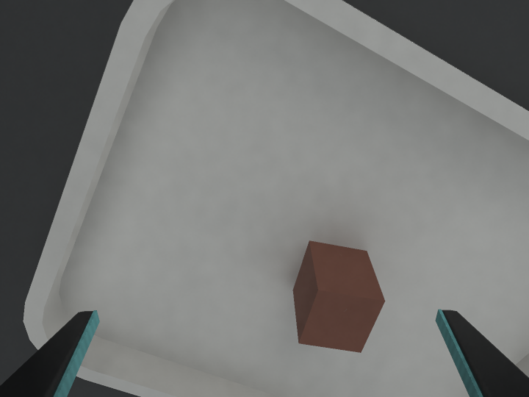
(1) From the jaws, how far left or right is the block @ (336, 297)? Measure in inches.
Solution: right 0.8
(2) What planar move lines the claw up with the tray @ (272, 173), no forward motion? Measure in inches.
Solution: right 0.1, up 1.2
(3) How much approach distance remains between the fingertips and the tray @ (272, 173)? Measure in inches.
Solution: 1.1
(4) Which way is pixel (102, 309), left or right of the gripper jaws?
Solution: left
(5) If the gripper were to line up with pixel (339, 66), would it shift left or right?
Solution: right
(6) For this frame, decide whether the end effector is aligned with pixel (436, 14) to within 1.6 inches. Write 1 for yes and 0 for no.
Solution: 0
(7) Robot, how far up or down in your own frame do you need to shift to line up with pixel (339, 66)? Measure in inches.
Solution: up 2.4
